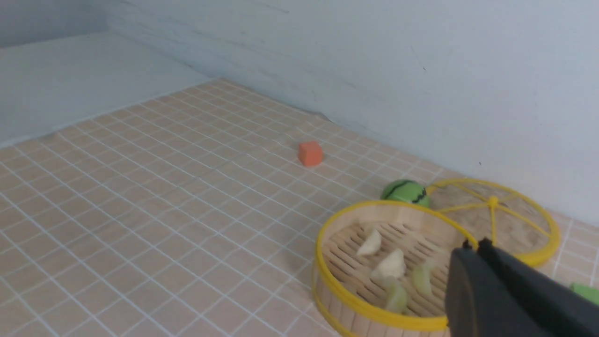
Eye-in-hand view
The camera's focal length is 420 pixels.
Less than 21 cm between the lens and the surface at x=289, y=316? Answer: no
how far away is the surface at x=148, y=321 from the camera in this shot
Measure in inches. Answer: 20.1 in
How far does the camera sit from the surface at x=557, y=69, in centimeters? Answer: 66.0 cm
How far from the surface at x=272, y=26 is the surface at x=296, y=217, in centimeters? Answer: 51.7 cm
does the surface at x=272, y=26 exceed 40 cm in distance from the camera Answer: yes
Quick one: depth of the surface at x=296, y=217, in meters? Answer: 0.689 m
